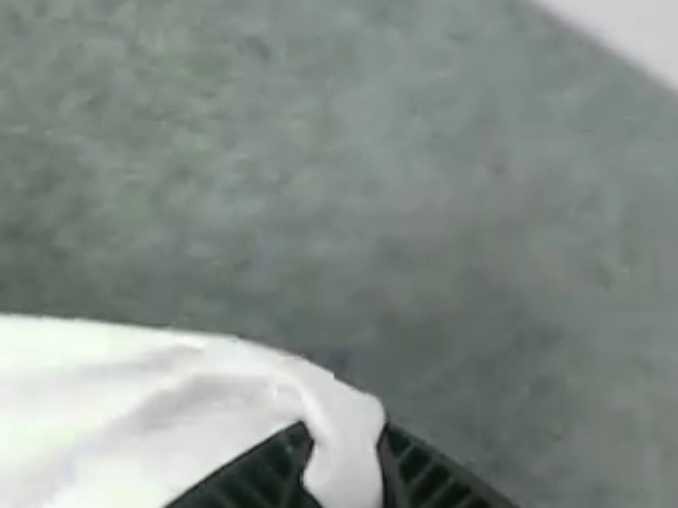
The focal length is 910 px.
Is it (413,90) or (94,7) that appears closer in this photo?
(94,7)

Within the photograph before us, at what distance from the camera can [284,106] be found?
0.36 m

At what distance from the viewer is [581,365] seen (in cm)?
38.2

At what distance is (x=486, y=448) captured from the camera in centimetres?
35.5

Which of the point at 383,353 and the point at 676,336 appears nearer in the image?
the point at 383,353

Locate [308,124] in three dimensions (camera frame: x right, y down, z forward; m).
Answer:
(-0.012, -0.051, 0.365)

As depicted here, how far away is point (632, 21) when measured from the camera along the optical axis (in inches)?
16.56

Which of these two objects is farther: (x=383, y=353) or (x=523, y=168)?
(x=523, y=168)

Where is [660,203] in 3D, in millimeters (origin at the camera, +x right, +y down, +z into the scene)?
(152, -24, 422)

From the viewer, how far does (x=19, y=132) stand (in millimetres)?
325

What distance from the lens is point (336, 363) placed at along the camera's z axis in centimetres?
34.2

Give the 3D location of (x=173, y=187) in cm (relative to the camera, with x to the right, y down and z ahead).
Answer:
(-6.0, -2.4, 33.9)

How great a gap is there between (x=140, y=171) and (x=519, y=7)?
195mm

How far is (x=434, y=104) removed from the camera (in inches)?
15.34

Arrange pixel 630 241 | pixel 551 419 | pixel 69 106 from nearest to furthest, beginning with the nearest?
1. pixel 69 106
2. pixel 551 419
3. pixel 630 241

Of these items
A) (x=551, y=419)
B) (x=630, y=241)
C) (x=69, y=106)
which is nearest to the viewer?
(x=69, y=106)

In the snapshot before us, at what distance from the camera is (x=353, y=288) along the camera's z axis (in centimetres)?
35.3

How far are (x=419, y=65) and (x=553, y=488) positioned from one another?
18.6 centimetres

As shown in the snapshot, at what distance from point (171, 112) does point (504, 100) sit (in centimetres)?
14.8

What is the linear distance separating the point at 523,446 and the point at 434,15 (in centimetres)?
18.9

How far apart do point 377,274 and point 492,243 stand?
56 millimetres

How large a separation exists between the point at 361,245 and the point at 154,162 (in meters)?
0.08

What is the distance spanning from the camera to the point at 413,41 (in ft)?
1.29
